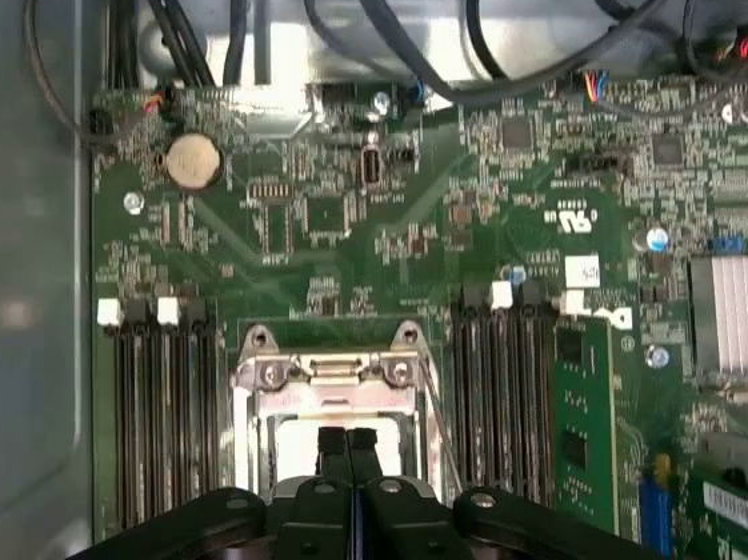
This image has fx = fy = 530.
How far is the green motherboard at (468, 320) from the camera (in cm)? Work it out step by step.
True span ≈ 21.9 cm
Edge pixels: (96, 320), (714, 320)
Apparent span = 714 - 96 = 618 px
Depth = focal length · true span / apparent span = 530 · 21.9 / 618 = 18.8 cm
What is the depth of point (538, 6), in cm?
21.9
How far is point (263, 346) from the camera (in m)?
0.195
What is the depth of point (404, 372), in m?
0.191
